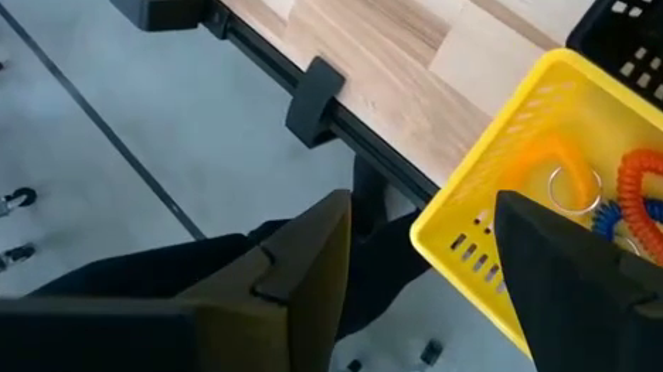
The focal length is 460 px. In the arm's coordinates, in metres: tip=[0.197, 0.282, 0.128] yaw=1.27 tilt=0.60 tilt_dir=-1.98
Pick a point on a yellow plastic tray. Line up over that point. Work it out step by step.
Yellow plastic tray: pixel (570, 101)
Spot straight below the gripper: (553, 107)
Gap right in the picture: about 0.002 m
Gap up in the picture: about 0.000 m
Picture right, in the arm's axes = (cos(yaw), sin(yaw)) = (cos(1.27), sin(1.27)) = (0.296, 0.955)
Picture up, in the arm's axes = (-sin(yaw), cos(yaw)) = (-0.955, 0.296)
Move = gap right * picture right + gap up * picture up = 0.002 * (0.296, 0.955) + 0.000 * (-0.955, 0.296) = (0.001, 0.002) m
New position = tip + move = (0.197, 0.282) + (0.001, 0.002) = (0.198, 0.284) m
Length of the move = sqrt(0.001^2 + 0.002^2) = 0.002 m
Lined up already (within 0.02 m)? 0.002 < 0.02, so yes
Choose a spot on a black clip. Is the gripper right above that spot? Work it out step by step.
Black clip: pixel (312, 106)
Spot straight below the gripper: (553, 107)
Gap right in the picture: about -0.153 m
Gap up in the picture: about -0.024 m
Picture right, in the arm's axes = (cos(yaw), sin(yaw)) = (cos(1.27), sin(1.27)) = (0.296, 0.955)
Picture up, in the arm's axes = (-sin(yaw), cos(yaw)) = (-0.955, 0.296)
Move = gap right * picture right + gap up * picture up = -0.153 * (0.296, 0.955) + (-0.024) * (-0.955, 0.296) = (-0.022, -0.153) m
New position = tip + move = (0.197, 0.282) + (-0.022, -0.153) = (0.175, 0.129) m
Length of the move = sqrt((-0.022)^2 + (-0.153)^2) = 0.155 m
Lined up (within 0.02 m)? 0.155 >= 0.02, so no
